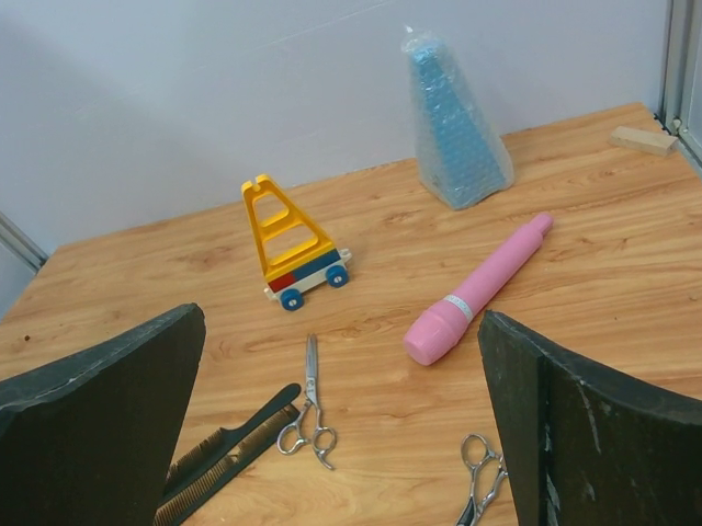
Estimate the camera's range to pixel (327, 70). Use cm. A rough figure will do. Approx. 68 cm.
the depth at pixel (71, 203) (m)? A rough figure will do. Approx. 0.90 m.
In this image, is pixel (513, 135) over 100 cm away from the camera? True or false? False.
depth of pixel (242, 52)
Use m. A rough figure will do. Approx. 0.67 m.
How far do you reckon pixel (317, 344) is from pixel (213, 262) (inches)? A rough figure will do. Approx. 11 in.
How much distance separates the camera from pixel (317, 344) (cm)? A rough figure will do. Approx. 55 cm.
